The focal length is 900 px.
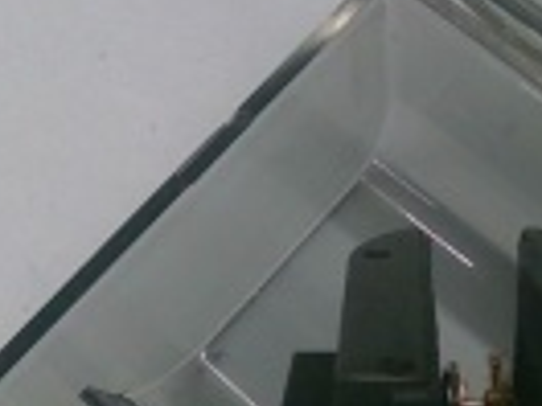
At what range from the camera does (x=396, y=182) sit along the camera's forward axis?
0.460 feet

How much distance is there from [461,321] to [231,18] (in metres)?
0.069

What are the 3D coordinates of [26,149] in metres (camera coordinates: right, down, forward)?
(-0.040, -0.009, 0.157)

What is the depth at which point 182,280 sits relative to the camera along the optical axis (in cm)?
12.6

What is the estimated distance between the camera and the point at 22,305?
0.483 feet

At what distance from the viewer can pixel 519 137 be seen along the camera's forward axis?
123 millimetres

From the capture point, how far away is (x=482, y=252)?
135mm

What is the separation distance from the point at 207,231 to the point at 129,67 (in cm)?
4.7

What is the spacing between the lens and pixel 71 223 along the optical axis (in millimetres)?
151

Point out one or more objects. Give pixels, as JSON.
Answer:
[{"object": "clear box", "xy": [186, 342]}]

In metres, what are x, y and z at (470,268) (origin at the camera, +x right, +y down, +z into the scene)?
(0.031, 0.010, 0.134)

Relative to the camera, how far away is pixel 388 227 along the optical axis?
13.8 cm

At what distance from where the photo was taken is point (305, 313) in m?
0.136

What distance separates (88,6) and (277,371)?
7.5cm
